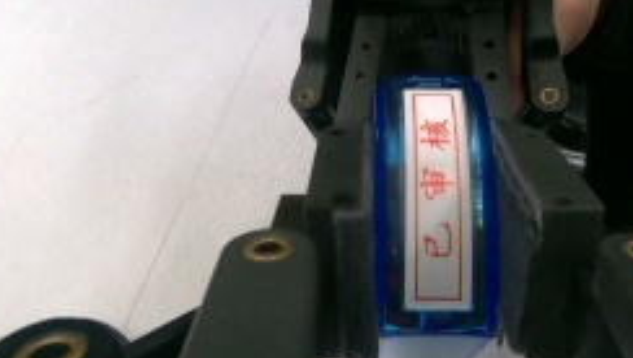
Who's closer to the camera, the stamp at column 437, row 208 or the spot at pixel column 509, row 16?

the stamp at column 437, row 208

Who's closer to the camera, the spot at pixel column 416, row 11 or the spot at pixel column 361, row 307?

the spot at pixel column 361, row 307

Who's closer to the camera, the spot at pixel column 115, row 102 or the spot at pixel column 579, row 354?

the spot at pixel column 579, row 354

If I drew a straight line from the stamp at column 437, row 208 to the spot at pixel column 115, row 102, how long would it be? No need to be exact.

0.35 meters

